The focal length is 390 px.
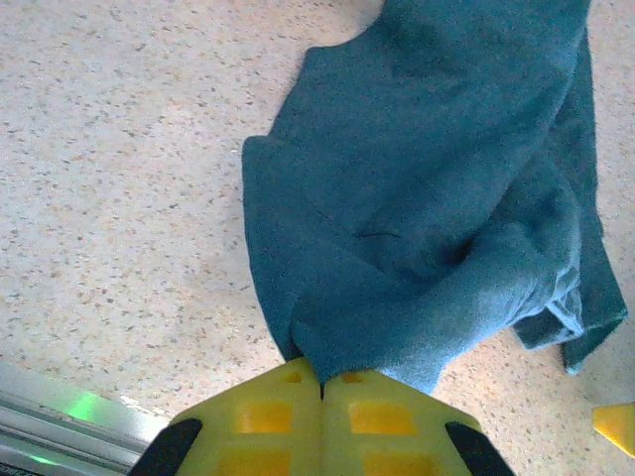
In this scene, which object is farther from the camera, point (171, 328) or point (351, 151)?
point (351, 151)

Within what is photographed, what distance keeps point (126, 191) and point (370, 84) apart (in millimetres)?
204

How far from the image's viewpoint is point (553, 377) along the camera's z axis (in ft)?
1.131

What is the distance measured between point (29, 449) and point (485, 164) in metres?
0.364

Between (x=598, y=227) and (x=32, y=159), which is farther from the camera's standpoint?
(x=598, y=227)

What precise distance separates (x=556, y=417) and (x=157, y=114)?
0.418 m

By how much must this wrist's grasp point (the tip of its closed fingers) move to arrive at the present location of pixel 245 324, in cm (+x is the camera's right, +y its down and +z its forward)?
(-5.3, 2.9, 18.7)

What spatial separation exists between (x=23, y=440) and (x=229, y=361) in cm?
13.3

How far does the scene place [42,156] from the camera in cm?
25.6

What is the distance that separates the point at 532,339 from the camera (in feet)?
1.047

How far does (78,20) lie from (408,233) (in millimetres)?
275

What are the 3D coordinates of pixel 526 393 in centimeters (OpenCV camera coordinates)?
(18.3, 13.7, 33.6)

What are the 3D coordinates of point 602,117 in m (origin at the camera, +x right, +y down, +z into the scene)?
(0.291, -0.122, 0.390)

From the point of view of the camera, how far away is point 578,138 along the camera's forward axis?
0.354 m

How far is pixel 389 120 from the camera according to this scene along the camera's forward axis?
12.07 inches

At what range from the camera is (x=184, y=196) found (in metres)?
0.277

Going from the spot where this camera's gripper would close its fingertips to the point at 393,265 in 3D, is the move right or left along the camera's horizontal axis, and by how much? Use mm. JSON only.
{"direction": "right", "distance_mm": 49}

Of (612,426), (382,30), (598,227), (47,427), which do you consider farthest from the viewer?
(598,227)

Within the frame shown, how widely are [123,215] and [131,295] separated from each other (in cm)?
5.5

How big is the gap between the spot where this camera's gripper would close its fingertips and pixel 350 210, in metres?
0.196

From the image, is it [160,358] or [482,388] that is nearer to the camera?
[160,358]

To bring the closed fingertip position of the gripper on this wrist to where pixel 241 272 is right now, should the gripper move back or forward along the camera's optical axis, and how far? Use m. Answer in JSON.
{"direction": "forward", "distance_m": 0.190}

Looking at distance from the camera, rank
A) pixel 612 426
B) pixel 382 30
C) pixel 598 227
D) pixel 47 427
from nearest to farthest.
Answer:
pixel 47 427 → pixel 612 426 → pixel 382 30 → pixel 598 227

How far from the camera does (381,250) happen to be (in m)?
0.261

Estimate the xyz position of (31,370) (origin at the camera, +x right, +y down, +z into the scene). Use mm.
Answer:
(-182, 85, 243)

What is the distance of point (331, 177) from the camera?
11.25 inches

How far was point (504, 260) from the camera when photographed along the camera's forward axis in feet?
0.656
